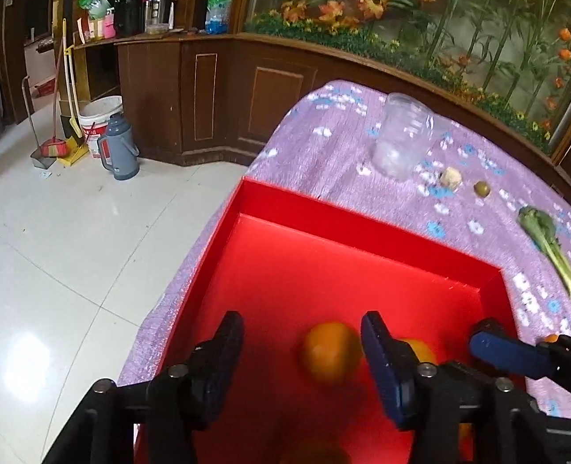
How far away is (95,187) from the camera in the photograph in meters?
1.25

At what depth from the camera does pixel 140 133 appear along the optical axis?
131.9 cm

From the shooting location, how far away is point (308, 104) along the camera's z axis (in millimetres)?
415

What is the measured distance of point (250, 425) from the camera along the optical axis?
0.362 feet

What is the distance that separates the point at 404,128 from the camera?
0.25 metres

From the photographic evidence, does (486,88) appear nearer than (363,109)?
No

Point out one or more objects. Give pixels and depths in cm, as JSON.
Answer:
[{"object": "orange", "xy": [333, 359], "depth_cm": 12.0}, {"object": "red tray", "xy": [348, 231], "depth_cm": 19.0}]

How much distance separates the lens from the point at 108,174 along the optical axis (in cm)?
132.1

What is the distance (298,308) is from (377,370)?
0.07 metres

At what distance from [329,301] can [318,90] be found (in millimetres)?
432

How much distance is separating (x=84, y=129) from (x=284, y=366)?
5.756ft

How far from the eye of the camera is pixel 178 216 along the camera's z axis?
1212 millimetres

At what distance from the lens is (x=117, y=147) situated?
3.822 ft

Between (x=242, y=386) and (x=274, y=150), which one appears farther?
(x=274, y=150)

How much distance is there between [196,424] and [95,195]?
1.56m

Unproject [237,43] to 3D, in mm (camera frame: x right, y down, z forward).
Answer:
(-236, -875, 1025)

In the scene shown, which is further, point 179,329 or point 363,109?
point 363,109

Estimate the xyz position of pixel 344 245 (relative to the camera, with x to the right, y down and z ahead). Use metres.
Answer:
(0.044, 0.010, 0.199)
